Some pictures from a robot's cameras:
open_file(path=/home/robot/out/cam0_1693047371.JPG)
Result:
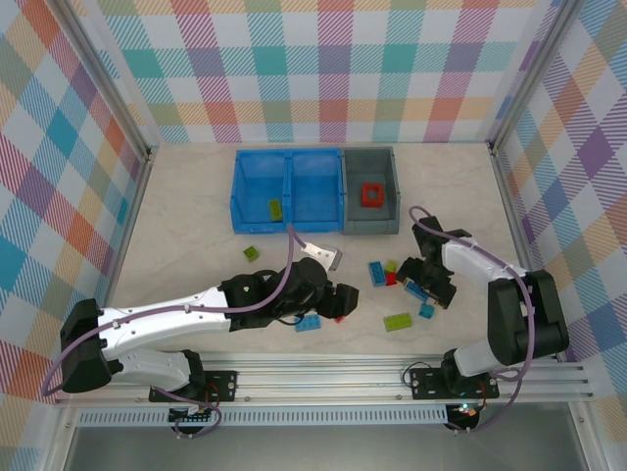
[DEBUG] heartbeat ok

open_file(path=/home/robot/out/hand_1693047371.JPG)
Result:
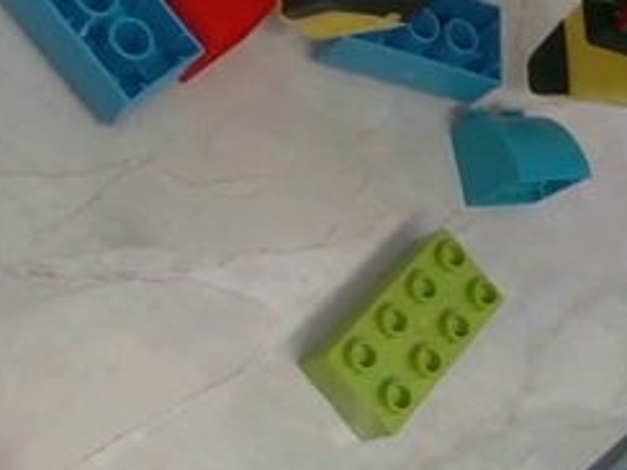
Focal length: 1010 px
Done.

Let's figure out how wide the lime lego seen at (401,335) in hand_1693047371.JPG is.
3.3 cm

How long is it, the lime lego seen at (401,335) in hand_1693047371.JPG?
6.7 cm

